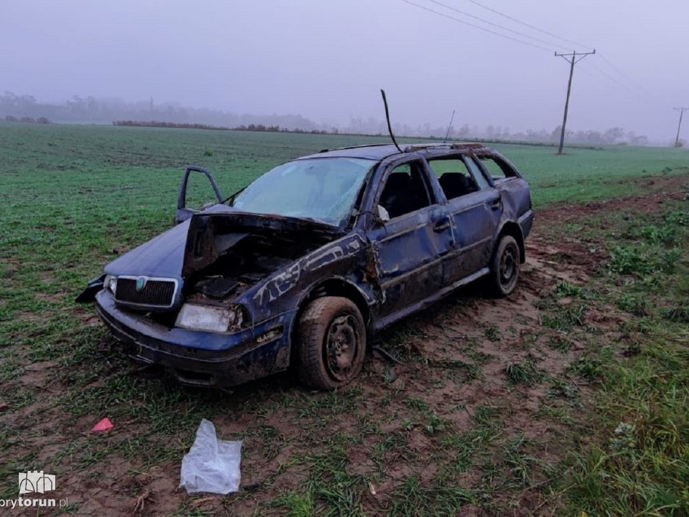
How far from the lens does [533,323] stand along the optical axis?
4.94 meters

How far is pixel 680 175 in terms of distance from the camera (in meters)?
23.0

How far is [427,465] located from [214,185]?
133 inches

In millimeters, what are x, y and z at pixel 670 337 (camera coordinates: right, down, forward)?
(2783, 676, 4327)

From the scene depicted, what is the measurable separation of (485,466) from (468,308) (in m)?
2.62

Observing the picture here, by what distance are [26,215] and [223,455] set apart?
8997mm

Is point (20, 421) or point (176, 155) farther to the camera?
point (176, 155)

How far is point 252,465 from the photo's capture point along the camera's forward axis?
110 inches

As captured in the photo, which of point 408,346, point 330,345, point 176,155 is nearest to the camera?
point 330,345

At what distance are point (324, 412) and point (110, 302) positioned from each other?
182 centimetres

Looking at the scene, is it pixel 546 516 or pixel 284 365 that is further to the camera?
pixel 284 365

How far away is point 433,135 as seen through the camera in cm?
6897

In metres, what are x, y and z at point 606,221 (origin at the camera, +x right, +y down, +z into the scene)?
(5.27, -0.74, 10.19)

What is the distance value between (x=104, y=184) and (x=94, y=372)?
14144 mm

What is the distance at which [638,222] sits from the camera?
9.93 metres

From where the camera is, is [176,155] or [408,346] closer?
[408,346]

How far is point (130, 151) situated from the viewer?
31921 millimetres

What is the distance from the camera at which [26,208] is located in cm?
1056

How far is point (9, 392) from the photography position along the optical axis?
11.3ft

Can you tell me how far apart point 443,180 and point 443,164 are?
41 cm

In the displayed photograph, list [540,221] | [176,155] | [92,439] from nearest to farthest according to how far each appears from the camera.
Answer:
[92,439], [540,221], [176,155]

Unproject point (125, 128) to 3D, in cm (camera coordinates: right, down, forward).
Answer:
(-3112, -1847, 7059)

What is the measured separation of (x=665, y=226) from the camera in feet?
30.6
